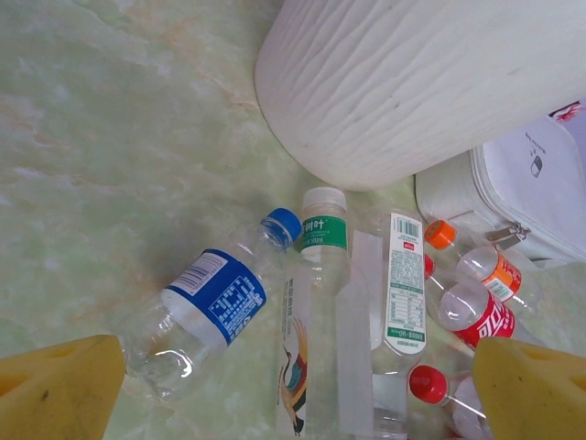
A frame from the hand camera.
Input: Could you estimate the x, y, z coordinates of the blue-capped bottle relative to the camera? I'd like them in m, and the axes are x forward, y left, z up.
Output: (0.216, 0.064, -0.064)
